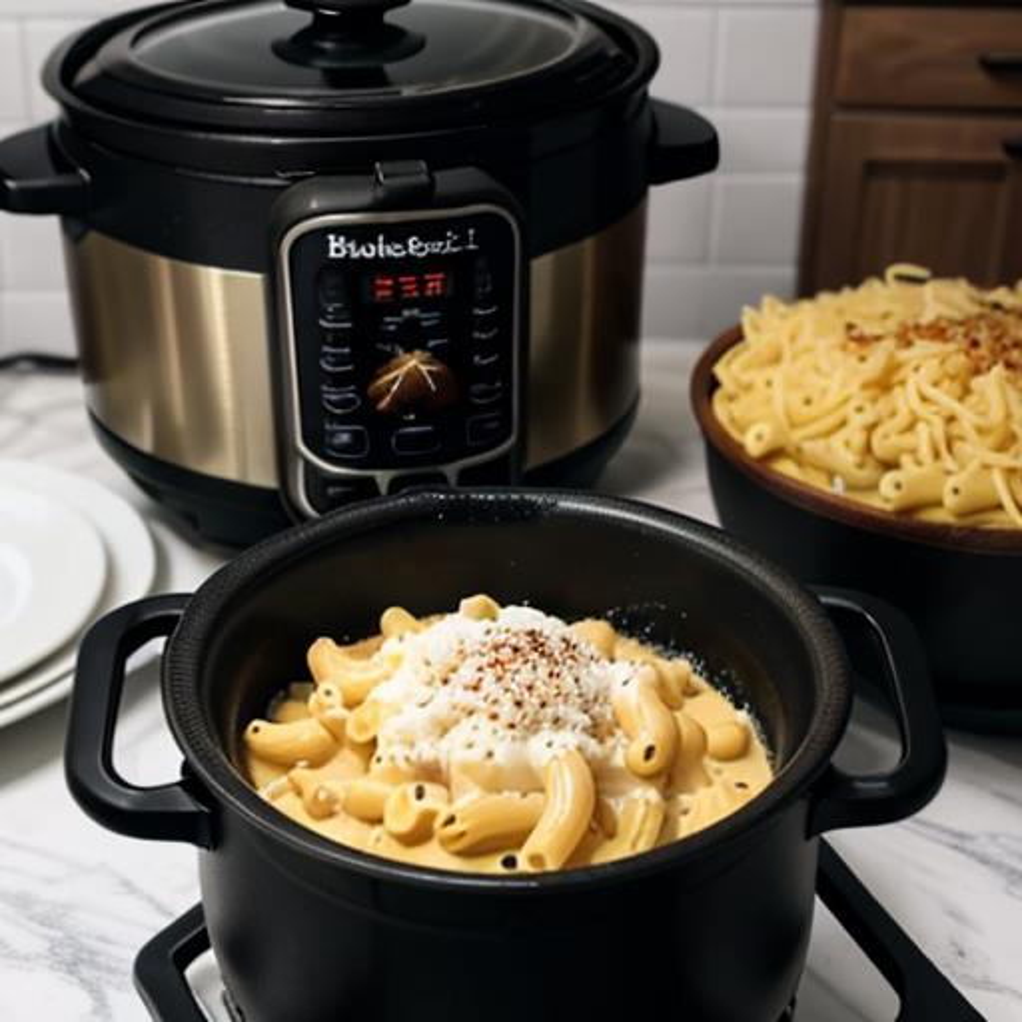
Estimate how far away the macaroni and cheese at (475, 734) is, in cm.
64.9
